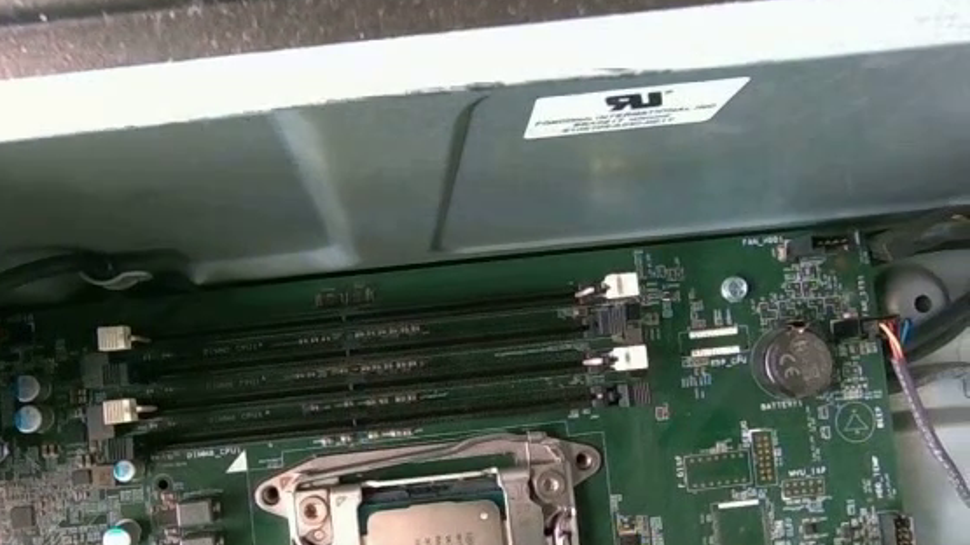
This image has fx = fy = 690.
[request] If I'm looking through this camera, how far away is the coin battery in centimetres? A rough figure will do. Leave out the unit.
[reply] 20
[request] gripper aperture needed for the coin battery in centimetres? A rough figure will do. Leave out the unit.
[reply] 2
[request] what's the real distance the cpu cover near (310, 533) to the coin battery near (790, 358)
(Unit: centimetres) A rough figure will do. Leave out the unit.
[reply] 15
